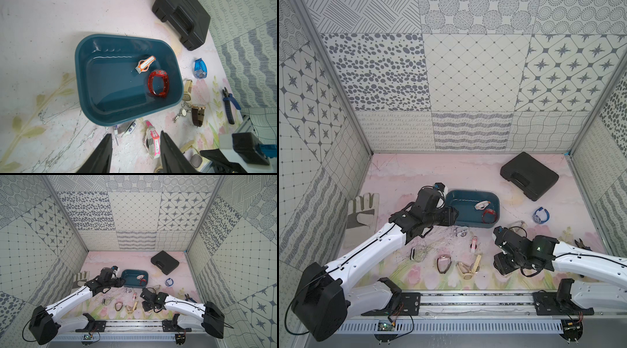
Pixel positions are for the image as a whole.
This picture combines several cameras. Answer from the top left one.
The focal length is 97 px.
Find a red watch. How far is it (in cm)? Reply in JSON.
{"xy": [158, 83], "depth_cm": 30.4}
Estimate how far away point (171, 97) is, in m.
0.27
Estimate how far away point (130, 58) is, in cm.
28.0
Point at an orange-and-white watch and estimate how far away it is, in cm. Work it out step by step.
Position in the image: (145, 63)
Edge pixels: (138, 72), (150, 56)
Size in the image = sqrt((150 - 138)^2 + (72 - 56)^2) = 20 px
Real size: about 5.5 cm
Depth = focal length * real size / size in the image = 97 * 5.5 / 20 = 26.7 cm
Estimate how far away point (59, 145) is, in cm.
18.0
